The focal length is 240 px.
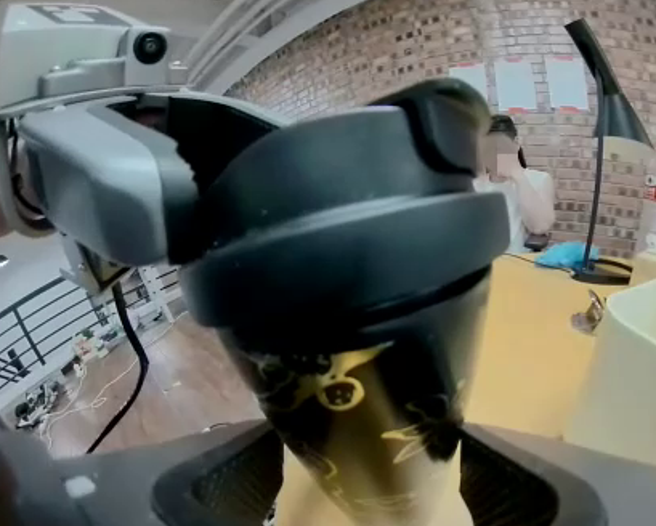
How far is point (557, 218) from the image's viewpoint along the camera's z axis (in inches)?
39.13

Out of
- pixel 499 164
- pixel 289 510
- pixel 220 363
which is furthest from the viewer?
pixel 220 363

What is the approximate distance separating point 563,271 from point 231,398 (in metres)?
1.625

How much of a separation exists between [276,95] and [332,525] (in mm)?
2616

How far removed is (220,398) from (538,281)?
1.627m

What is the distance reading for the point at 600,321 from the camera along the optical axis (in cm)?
18.9

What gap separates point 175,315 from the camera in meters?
2.798

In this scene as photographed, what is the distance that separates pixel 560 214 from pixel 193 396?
2.473 metres

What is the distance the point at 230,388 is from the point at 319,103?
83.44 inches

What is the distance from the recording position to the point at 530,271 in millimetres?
399

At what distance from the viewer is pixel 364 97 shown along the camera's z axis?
5.101 ft

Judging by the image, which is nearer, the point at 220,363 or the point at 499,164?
the point at 499,164

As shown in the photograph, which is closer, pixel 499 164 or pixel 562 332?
pixel 562 332

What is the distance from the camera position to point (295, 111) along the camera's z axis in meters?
1.975

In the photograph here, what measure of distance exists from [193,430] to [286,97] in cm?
251.9

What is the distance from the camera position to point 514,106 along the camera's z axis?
991mm

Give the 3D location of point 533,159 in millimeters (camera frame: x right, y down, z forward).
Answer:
(1065, -616, 1007)

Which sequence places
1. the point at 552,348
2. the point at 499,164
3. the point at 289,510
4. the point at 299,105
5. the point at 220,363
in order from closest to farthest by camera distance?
the point at 289,510 < the point at 552,348 < the point at 499,164 < the point at 220,363 < the point at 299,105

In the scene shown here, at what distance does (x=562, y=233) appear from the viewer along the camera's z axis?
0.990 metres

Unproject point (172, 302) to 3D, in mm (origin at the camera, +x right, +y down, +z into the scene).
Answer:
(-2244, 489, 3267)

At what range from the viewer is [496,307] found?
0.313 metres

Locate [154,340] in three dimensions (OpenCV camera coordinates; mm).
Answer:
(-1851, 737, 2276)

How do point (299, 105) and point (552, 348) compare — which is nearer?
point (552, 348)
